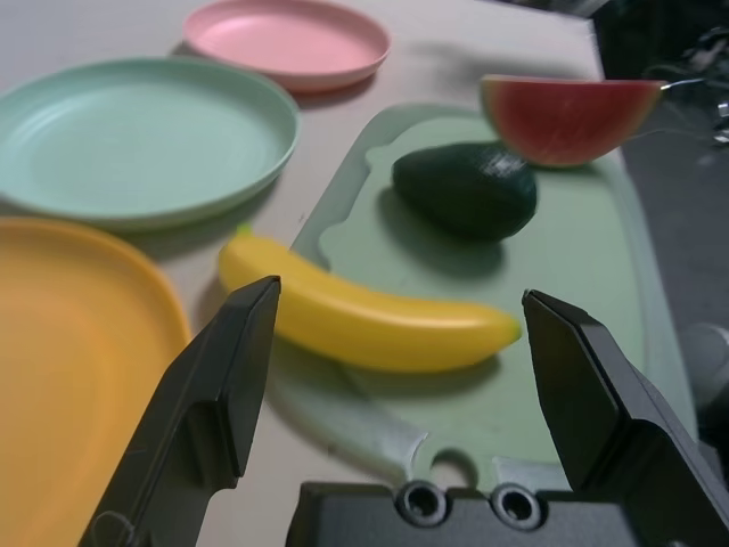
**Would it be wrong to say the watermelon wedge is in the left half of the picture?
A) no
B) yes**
B)

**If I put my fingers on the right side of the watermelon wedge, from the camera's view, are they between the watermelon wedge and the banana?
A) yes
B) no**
B)

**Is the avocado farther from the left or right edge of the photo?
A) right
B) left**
B)

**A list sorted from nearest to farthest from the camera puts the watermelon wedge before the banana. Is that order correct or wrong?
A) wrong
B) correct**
A)

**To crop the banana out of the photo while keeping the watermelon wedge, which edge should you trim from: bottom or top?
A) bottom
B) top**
A)

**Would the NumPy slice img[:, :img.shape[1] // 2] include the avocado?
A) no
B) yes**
A)

